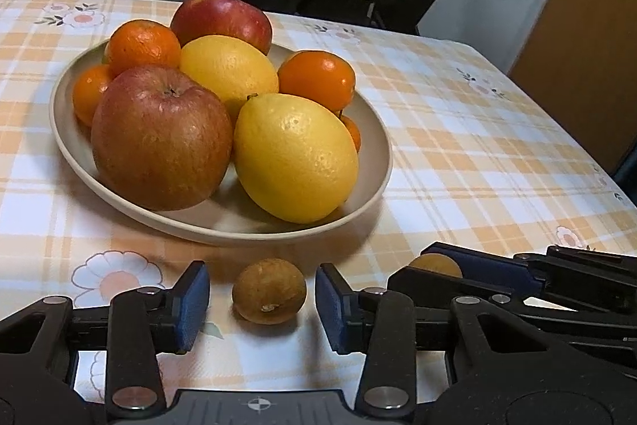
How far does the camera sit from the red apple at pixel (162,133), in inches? Roughly 6.6 in from the viewpoint.
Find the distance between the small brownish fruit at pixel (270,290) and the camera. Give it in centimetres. Roughly 14.8 cm from the viewpoint.
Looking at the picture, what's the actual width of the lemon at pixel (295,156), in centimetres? Probably around 5.9 cm.
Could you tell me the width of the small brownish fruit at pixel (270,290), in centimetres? Just about 2.8 cm.
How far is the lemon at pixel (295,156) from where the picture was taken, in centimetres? About 18.2 cm from the camera.
